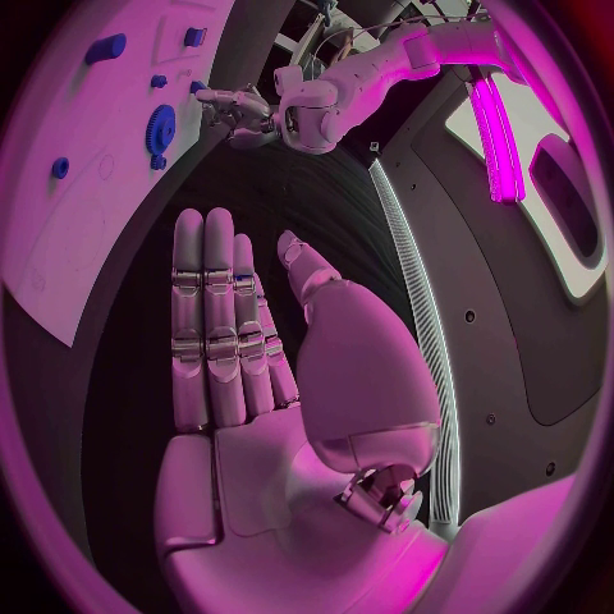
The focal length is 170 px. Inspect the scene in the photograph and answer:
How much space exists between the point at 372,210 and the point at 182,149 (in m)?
1.962

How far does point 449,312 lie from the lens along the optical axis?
3.728ft

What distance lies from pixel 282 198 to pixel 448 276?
145.5 cm

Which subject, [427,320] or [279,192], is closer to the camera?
[279,192]

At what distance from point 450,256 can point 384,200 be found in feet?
3.999

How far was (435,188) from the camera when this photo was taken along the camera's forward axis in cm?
138.3

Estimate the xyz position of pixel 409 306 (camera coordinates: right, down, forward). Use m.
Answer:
(1.028, -0.002, 1.472)

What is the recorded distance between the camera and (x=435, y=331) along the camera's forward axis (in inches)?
47.07

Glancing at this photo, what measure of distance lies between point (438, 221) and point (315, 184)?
125.7cm

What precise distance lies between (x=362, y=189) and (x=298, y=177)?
1.080 metres

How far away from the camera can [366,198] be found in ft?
5.911

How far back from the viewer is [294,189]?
1.088 metres

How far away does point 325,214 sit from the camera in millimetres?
1189

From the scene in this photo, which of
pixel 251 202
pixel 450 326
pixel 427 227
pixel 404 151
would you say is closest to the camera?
pixel 251 202

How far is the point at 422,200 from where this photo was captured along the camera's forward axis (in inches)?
60.44

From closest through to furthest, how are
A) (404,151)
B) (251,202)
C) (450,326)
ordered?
1. (251,202)
2. (450,326)
3. (404,151)

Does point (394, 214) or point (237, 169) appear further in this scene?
point (394, 214)

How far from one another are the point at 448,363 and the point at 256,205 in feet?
5.335

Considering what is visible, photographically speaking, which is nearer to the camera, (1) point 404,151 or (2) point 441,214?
(2) point 441,214

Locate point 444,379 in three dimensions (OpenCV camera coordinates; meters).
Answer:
(1.108, 0.454, 1.037)

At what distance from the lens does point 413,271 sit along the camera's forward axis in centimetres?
150.1

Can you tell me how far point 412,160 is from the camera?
5.623ft

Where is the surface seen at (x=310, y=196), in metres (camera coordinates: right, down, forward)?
(0.056, -0.642, 1.162)
